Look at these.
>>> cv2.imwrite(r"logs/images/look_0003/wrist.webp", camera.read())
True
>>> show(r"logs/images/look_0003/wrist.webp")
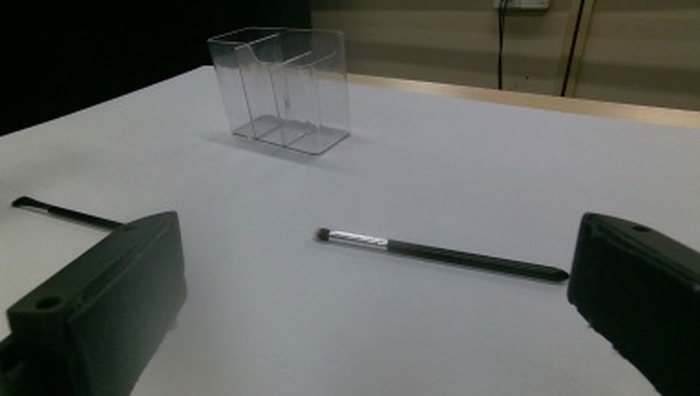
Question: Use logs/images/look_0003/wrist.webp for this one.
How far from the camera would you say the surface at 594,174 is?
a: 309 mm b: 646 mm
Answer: a: 309 mm

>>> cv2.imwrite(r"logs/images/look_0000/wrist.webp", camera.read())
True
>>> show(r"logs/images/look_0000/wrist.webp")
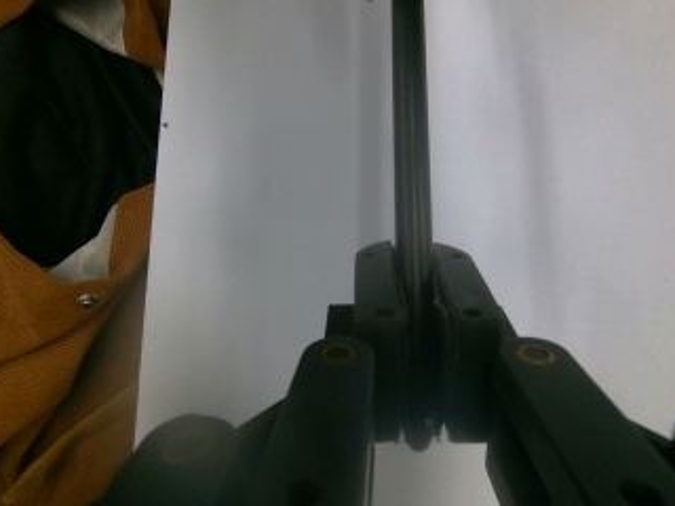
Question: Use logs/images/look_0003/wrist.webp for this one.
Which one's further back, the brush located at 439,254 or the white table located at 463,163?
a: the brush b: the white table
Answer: b: the white table

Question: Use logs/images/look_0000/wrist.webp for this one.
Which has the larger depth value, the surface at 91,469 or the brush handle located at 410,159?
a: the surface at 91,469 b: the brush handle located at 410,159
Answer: a: the surface at 91,469

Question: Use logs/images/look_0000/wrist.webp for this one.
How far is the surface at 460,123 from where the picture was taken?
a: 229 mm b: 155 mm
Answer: b: 155 mm

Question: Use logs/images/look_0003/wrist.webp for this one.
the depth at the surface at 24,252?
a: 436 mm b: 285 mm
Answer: b: 285 mm

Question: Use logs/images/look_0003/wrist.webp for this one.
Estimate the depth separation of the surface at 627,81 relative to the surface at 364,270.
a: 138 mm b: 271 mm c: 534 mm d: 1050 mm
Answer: d: 1050 mm

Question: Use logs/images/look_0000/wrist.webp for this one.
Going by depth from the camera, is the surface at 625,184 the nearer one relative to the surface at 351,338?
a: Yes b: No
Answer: b: No

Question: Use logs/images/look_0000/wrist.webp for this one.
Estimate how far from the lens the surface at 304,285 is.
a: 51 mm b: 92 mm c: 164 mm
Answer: c: 164 mm

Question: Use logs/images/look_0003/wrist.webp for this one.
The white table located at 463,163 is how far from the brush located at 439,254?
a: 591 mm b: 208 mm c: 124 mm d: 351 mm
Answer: c: 124 mm

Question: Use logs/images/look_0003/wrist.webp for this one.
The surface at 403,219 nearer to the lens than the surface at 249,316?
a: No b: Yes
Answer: a: No

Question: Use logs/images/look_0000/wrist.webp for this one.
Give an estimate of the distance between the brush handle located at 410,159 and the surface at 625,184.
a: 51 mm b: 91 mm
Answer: b: 91 mm

